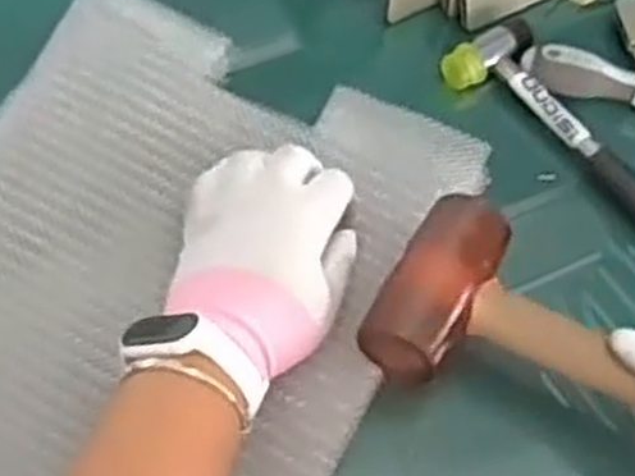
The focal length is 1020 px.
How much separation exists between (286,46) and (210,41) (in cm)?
14.7

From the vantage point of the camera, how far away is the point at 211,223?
0.54 meters

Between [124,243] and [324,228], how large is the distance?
0.12m

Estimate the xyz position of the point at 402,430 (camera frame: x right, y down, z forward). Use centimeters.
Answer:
(4.8, 11.2, 58.6)

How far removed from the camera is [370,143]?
2.009 feet

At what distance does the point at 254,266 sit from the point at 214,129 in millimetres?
138

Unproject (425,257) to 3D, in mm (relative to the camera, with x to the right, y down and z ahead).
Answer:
(56, 11, 541)

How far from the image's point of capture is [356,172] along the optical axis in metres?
0.60

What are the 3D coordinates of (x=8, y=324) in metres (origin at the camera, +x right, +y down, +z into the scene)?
(-0.165, 0.046, 0.536)

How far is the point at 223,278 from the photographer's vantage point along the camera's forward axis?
0.51 meters

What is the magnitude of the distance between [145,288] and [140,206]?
2.07 inches

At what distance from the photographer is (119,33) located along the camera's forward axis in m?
0.64

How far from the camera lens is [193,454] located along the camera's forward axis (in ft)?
1.42

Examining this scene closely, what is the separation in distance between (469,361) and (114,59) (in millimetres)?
282

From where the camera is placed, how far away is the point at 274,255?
503mm

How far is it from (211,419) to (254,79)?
0.38 meters

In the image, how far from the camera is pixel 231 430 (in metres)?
0.45

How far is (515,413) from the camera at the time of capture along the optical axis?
23.07 inches
